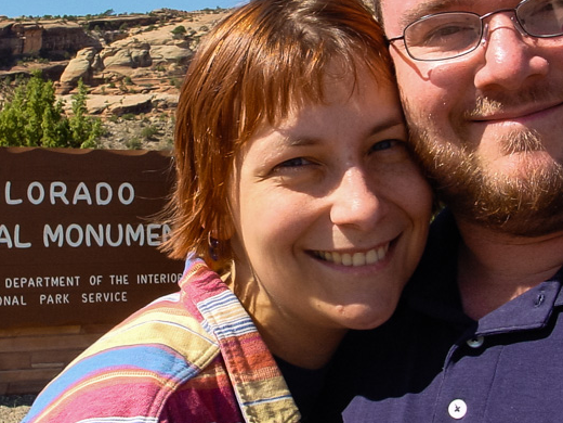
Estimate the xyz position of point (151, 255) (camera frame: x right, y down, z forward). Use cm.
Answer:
(-120, 40, 796)

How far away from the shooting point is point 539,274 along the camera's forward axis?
5.91ft

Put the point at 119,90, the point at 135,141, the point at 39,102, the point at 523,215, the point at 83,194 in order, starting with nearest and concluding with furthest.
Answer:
1. the point at 523,215
2. the point at 83,194
3. the point at 39,102
4. the point at 135,141
5. the point at 119,90

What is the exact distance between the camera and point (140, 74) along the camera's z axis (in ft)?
193

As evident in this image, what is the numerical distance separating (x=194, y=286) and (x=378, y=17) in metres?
0.75

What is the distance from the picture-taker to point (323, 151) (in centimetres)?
179

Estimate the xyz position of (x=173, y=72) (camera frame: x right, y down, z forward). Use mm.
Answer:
(-7121, -9191, 56594)

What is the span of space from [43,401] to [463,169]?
96 cm

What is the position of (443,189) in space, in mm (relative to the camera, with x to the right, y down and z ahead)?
(344, -48, 1859)

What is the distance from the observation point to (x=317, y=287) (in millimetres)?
1845

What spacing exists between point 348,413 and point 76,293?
6.30 m

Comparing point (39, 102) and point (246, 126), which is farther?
point (39, 102)

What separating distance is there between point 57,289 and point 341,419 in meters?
6.21

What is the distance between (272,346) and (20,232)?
19.4ft

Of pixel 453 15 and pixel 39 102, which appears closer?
pixel 453 15

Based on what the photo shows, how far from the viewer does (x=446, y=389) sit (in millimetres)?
1635

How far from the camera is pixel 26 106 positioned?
18205 millimetres

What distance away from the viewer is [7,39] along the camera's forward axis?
215ft

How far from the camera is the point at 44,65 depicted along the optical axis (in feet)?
209

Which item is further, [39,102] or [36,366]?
[39,102]

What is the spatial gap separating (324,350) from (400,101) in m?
0.61

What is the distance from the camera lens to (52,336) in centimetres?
790

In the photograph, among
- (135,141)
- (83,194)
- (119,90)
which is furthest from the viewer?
(119,90)
